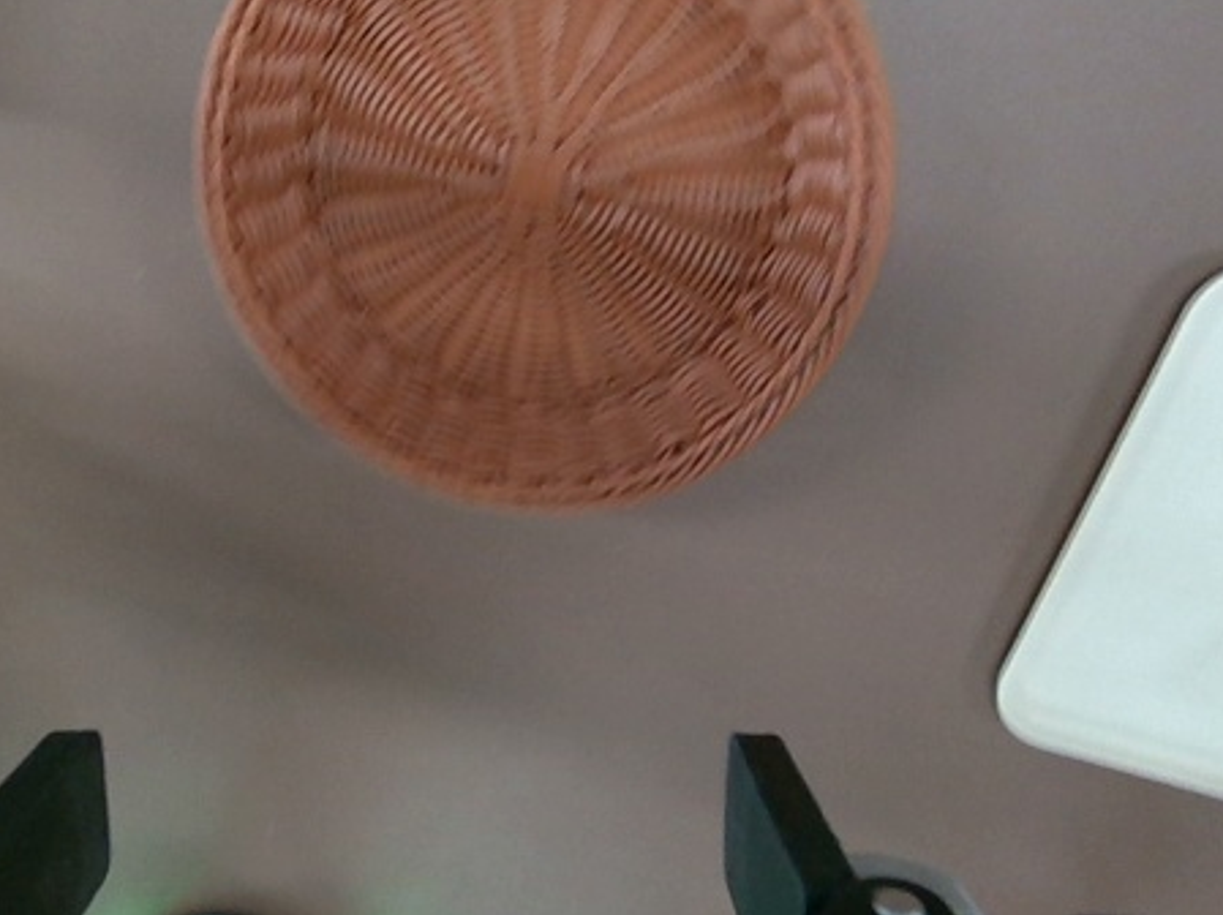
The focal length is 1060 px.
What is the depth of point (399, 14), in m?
0.468
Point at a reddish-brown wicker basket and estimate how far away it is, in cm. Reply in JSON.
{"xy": [546, 164], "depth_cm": 48.1}
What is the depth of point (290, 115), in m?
0.481
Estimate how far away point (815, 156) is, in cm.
44.6
